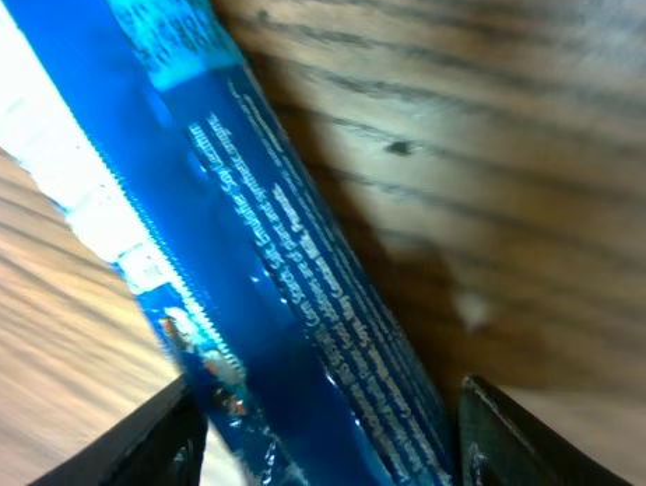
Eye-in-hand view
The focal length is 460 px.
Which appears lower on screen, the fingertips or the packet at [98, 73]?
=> the fingertips
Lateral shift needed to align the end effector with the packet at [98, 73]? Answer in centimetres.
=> 3.4 centimetres left
